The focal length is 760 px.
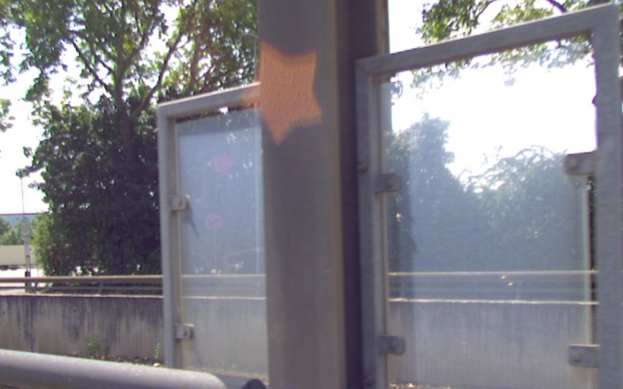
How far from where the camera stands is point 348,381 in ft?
37.5

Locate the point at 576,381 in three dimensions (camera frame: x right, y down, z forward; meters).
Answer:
(3.35, 2.34, 9.80)

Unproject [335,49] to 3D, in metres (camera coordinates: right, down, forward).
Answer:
(0.06, -0.36, 2.04)

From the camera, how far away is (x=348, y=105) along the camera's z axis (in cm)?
207

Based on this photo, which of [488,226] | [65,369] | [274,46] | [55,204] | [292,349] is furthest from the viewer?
[55,204]

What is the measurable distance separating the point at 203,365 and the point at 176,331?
966 mm

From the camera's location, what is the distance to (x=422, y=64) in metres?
2.11

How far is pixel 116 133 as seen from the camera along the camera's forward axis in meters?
31.4

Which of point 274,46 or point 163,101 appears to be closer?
point 274,46

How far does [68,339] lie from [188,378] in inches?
188

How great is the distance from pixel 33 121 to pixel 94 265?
7.04 m

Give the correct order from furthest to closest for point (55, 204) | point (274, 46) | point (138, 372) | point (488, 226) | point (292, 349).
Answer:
point (55, 204)
point (488, 226)
point (138, 372)
point (292, 349)
point (274, 46)

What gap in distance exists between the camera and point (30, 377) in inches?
536

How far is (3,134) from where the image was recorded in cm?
4706

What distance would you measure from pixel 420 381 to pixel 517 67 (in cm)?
955

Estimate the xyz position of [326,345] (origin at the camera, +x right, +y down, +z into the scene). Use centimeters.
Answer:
(23, 235, 1203)

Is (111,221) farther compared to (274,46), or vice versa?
(111,221)

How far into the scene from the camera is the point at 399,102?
2.12 metres

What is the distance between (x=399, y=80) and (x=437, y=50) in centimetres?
12

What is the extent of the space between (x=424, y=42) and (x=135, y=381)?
436 inches

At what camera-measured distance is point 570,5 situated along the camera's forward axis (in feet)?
6.21

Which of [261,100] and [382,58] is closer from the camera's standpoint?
[382,58]

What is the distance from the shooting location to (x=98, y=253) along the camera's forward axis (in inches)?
1234
